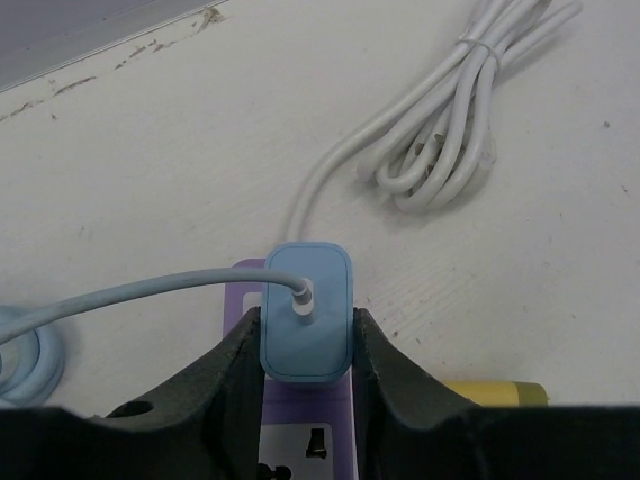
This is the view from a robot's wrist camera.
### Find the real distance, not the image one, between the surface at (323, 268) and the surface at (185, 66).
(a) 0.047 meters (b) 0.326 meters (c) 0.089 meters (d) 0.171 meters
d

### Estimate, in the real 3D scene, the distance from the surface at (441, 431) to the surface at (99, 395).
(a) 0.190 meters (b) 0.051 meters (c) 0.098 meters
a

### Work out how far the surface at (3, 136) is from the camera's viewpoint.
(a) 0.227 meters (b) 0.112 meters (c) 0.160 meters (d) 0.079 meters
a

